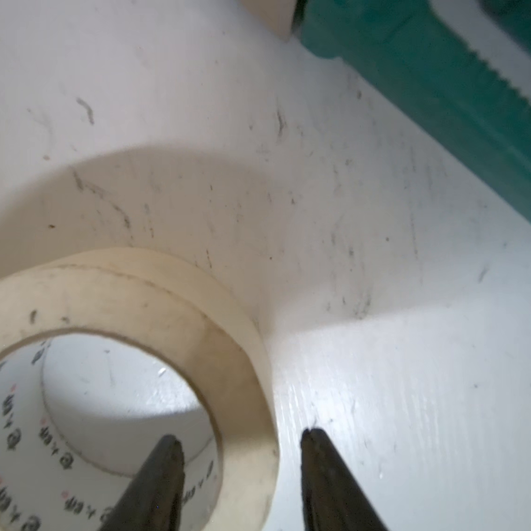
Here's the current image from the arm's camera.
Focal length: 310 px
Aligning the fingers with the teal tool case seen at [477, 106], as seen in the wrist camera, takes a vertical move of 9 cm up.
Looking through the camera, the teal tool case seen at [477, 106] is about 8 cm away.
The teal tool case seen at [477, 106] is positioned to the gripper's right.
